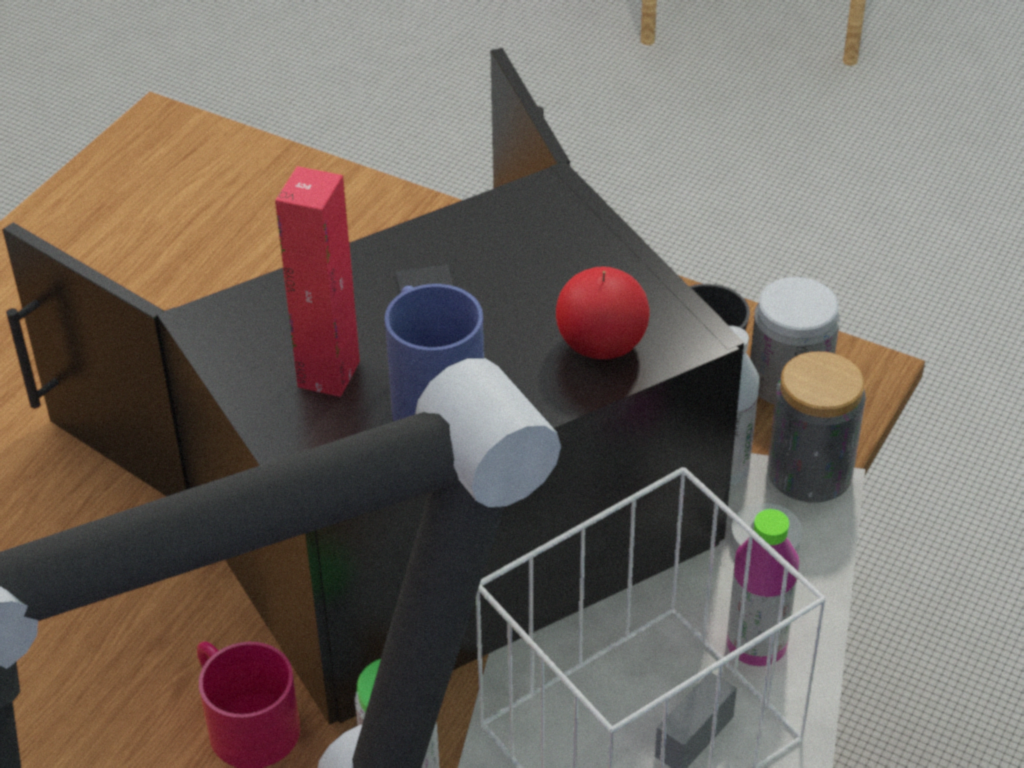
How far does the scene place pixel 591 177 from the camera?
3.408m

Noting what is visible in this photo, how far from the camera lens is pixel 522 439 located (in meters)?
1.292

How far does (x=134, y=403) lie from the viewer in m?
1.881

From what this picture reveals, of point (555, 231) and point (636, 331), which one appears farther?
point (555, 231)

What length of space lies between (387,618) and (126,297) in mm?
380

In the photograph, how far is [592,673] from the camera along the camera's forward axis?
1796 millimetres

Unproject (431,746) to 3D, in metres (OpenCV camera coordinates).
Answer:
(-0.068, 0.308, 1.667)

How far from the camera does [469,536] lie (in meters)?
1.348

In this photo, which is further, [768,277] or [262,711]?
[768,277]

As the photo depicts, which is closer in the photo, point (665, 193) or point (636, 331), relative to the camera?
point (636, 331)

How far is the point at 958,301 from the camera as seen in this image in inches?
124.75

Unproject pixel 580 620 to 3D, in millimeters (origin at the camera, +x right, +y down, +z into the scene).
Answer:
(61, 211, 1751)

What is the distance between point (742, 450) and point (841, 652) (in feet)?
0.762

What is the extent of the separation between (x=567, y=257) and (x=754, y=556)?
1.073ft

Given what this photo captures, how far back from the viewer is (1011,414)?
9.791 ft

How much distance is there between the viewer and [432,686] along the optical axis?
4.703 feet

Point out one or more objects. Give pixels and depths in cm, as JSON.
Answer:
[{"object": "jar", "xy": [791, 327], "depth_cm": 196.1}, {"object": "box", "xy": [318, 279], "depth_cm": 159.3}]

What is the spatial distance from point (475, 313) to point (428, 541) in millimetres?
299
